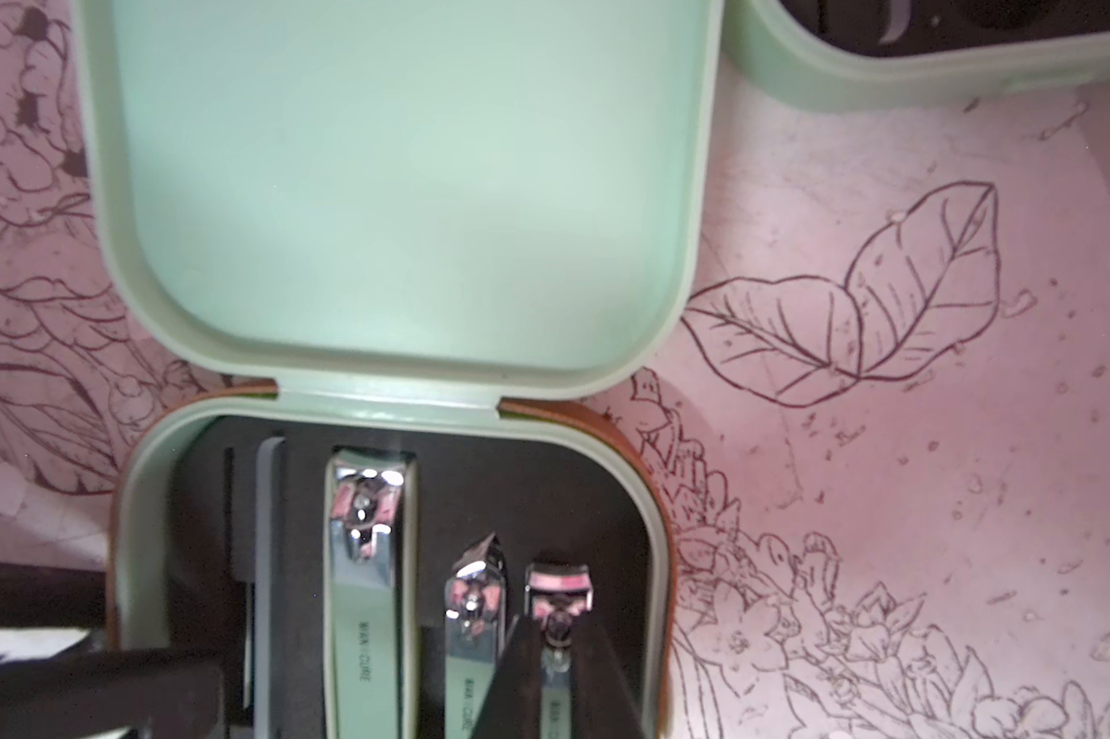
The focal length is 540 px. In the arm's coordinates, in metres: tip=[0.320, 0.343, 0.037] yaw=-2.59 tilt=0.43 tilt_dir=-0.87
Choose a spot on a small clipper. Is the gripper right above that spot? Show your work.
Small clipper: pixel (556, 594)
Where the gripper would land: (559, 631)
Gap right in the image: about -0.002 m
Gap up in the image: about 0.005 m
Image right, in the arm's axes = (cos(yaw), sin(yaw)) = (cos(-2.59), sin(-2.59)) = (-0.852, -0.524)
Image up, in the arm's axes = (-sin(yaw), cos(yaw)) = (0.524, -0.852)
Move = gap right * image right + gap up * image up = -0.002 * (-0.852, -0.524) + 0.005 * (0.524, -0.852) = (0.004, -0.003) m
New position = tip + move = (0.320, 0.343) + (0.004, -0.003) = (0.324, 0.340) m
Distance to move = sqrt(0.004^2 + (-0.003)^2) = 0.005 m
Lined up (within 0.02 m)? 0.005 < 0.02, so yes
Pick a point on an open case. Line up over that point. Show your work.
Open case: pixel (405, 122)
Where the gripper would land: (559, 631)
Gap right in the image: about -0.028 m
Gap up in the image: about 0.086 m
Image right, in the arm's axes = (cos(yaw), sin(yaw)) = (cos(-2.59), sin(-2.59)) = (-0.852, -0.524)
Image up, in the arm's axes = (-sin(yaw), cos(yaw)) = (0.524, -0.852)
Move = gap right * image right + gap up * image up = -0.028 * (-0.852, -0.524) + 0.086 * (0.524, -0.852) = (0.069, -0.059) m
New position = tip + move = (0.320, 0.343) + (0.069, -0.059) = (0.389, 0.284) m
Distance to move = sqrt(0.069^2 + (-0.059)^2) = 0.091 m
Lined up already (within 0.02 m)? 0.091 >= 0.02, so no
